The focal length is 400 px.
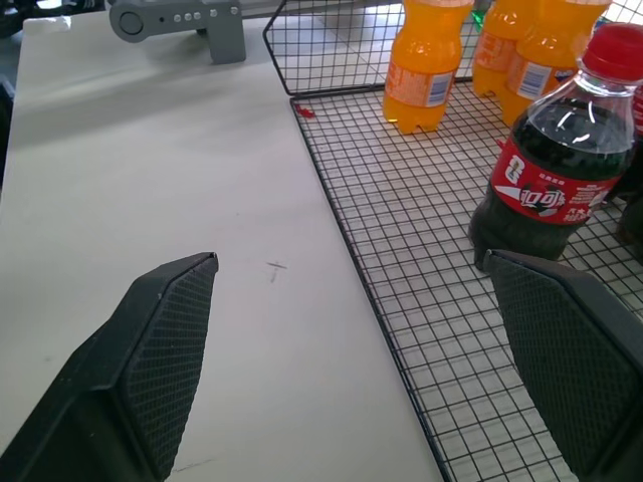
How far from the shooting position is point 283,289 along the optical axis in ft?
0.865

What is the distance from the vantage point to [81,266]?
27.2cm

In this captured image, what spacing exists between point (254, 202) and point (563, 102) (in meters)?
0.214

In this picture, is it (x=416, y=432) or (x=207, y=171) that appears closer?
(x=416, y=432)

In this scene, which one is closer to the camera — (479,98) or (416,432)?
(416,432)

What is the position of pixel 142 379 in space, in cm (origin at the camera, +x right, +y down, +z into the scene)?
(-2.7, 2.2, 6.1)

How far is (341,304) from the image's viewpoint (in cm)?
25.7

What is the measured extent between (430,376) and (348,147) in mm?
224

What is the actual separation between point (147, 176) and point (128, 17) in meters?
0.195

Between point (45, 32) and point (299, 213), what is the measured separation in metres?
0.481

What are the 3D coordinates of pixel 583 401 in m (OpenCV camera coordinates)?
(0.045, 0.027, 0.066)

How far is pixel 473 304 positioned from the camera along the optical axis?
10.31 inches

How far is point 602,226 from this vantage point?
311 mm

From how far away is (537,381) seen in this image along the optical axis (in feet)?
0.258

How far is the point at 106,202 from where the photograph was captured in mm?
314

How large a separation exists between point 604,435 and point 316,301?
0.202 metres

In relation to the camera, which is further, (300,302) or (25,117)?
(25,117)

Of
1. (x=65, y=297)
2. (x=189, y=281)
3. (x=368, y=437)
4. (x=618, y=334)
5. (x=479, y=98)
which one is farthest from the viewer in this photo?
(x=479, y=98)

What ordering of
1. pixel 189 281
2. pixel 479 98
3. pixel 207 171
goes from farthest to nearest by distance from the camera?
pixel 479 98, pixel 207 171, pixel 189 281

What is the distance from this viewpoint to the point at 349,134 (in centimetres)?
39.1

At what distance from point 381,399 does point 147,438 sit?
0.177 metres

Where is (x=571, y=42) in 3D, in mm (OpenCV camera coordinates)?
(219, -168, 341)

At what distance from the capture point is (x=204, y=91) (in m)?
0.433
